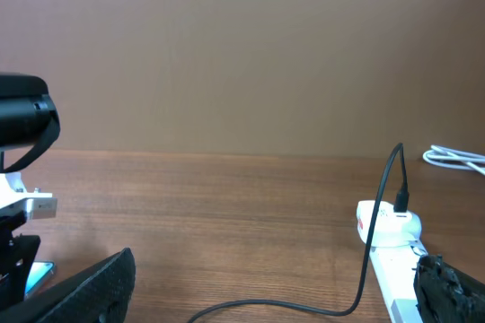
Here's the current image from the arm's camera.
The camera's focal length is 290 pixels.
Distance from the fingertips to the phone: 352 millimeters.
